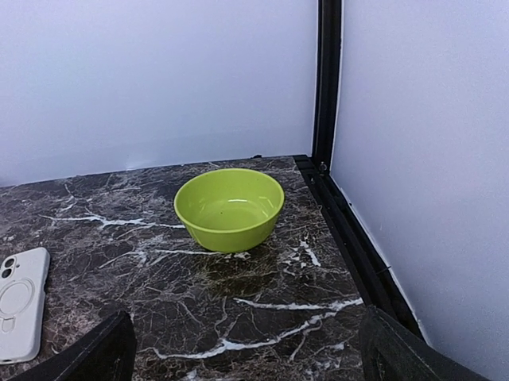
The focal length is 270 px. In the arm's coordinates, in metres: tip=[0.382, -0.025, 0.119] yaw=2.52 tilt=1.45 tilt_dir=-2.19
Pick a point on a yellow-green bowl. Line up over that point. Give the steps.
Yellow-green bowl: pixel (228, 208)
Spot straight below the gripper: below the picture
Offset right in the picture ≈ -0.024 m
Offset up in the picture ≈ 0.208 m
Picture right, in the arm's axes = (cos(yaw), sin(yaw)) = (cos(2.52), sin(2.52)) = (-0.813, 0.582)
Picture up, in the arm's axes = (-sin(yaw), cos(yaw)) = (-0.582, -0.813)
Move = offset right × picture right + offset up × picture up = -0.024 × (-0.813, 0.582) + 0.208 × (-0.582, -0.813) = (-0.102, -0.183) m
Goal = tip + move = (0.382, -0.025) + (-0.102, -0.183) = (0.280, -0.208) m
Distance to move = √((-0.102)² + (-0.183)²) = 0.210 m
Already lined up (within 0.02 m)? 0.210 ≥ 0.02, so no
